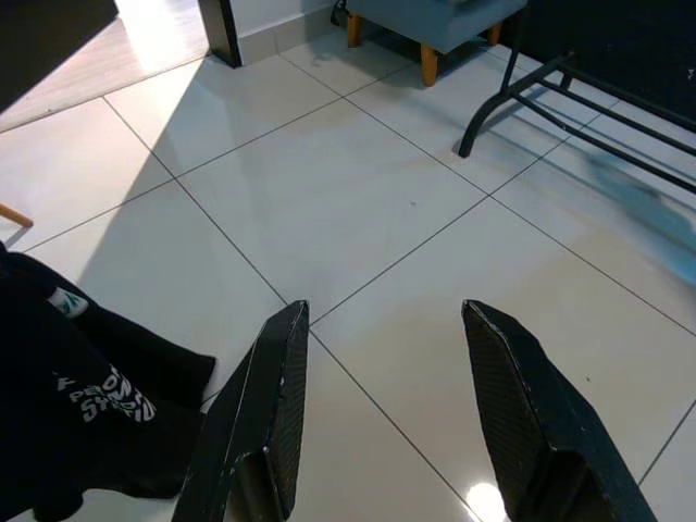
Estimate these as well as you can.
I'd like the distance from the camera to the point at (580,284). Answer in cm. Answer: 86.4 centimeters
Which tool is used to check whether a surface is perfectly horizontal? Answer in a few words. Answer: A spirit level
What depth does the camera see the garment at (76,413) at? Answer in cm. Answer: 32.7 centimeters
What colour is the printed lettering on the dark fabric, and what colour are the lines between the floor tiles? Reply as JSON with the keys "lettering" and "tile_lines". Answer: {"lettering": "white", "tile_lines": "dark"}
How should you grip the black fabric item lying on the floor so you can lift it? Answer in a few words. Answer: Pinch a fold and lift
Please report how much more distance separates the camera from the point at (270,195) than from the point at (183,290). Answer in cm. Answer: 14.4 centimeters
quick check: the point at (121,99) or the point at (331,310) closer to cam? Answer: the point at (331,310)
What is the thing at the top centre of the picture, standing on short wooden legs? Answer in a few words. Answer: A blue-grey upholstered seat or footstool
